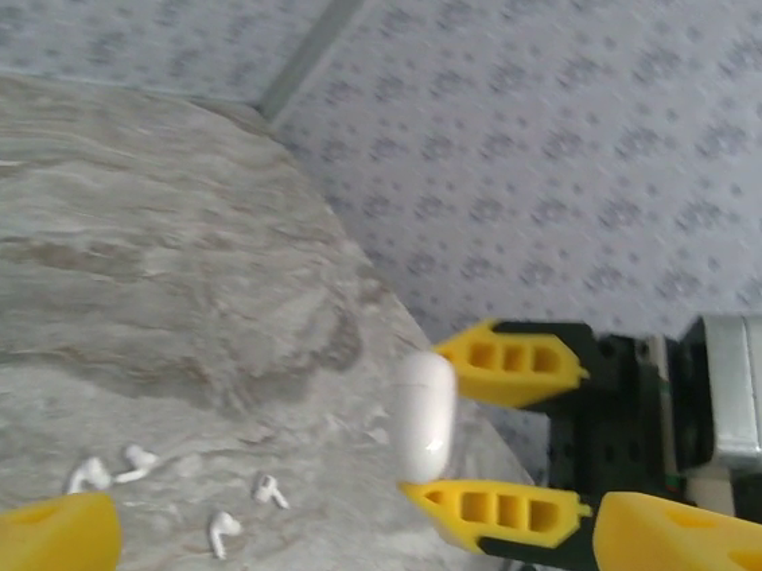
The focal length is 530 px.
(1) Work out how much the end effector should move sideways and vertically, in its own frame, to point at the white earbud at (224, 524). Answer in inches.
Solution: Left by 3.6 inches and down by 9.5 inches
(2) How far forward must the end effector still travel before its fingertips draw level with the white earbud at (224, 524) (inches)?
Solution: Around 8.7 inches
